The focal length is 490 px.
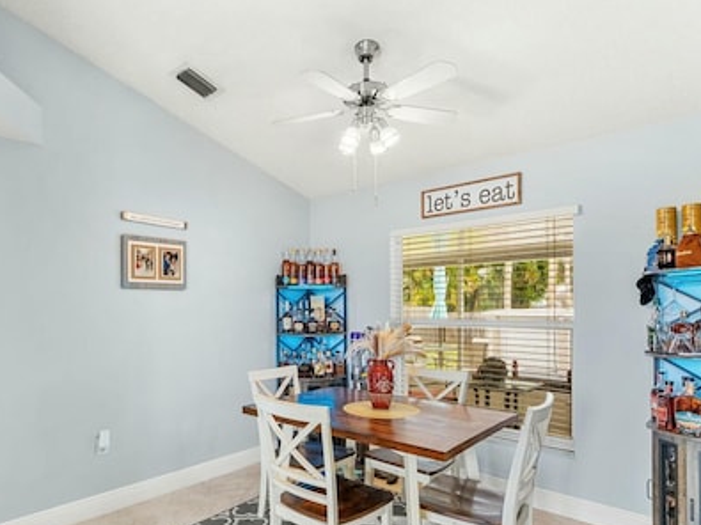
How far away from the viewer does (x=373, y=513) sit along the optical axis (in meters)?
2.23

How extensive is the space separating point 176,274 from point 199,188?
71cm

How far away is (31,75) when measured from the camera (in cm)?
274

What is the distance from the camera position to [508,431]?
3.59m

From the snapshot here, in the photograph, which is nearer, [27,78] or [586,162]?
[27,78]

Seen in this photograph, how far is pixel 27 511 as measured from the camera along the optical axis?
2.52 meters

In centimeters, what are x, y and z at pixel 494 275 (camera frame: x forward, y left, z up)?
(377, -101, -11)

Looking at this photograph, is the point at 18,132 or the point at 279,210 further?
the point at 279,210

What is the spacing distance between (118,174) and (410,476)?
261cm

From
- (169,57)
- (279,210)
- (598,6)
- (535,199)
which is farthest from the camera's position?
(279,210)

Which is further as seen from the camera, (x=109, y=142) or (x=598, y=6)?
(x=109, y=142)

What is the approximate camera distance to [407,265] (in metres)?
4.23

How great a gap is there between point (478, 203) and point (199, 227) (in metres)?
2.08

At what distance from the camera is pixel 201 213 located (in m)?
3.75

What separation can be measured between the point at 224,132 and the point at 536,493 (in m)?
3.39

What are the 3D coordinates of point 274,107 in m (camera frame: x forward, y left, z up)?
(3.34, 0.53, 1.03)

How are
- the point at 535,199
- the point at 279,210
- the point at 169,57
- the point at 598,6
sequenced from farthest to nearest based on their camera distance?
1. the point at 279,210
2. the point at 535,199
3. the point at 169,57
4. the point at 598,6

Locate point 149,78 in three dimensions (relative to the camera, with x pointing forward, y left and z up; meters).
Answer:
(3.20, 1.34, 1.21)

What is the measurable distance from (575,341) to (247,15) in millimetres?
2718

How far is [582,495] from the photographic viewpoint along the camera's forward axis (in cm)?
323

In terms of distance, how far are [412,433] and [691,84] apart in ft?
7.34

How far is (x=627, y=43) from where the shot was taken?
2591mm

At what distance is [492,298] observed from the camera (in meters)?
3.78
